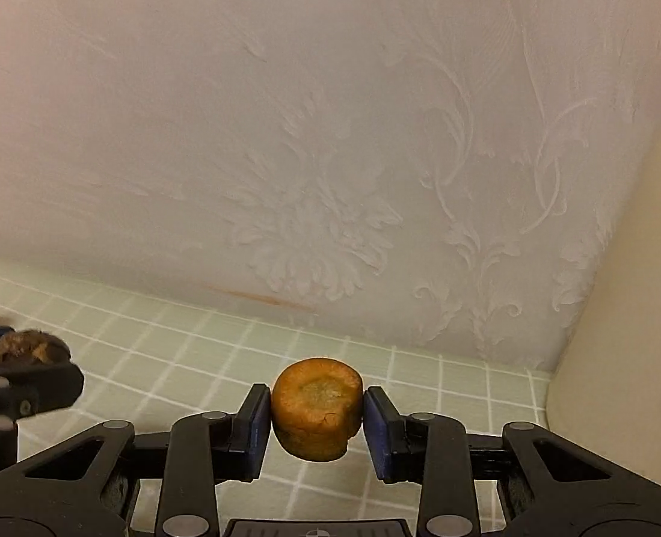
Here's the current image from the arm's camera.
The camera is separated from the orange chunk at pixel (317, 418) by 12.8 cm.
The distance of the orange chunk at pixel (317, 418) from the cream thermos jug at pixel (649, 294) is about 18.8 cm.
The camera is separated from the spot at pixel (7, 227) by 42.4 cm.
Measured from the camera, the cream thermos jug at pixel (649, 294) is 19.5 cm away.
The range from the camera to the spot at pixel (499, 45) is 26.1 cm.
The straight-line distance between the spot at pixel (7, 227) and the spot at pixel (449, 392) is 49.5 cm.
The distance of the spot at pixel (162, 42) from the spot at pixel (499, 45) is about 25.0 cm.
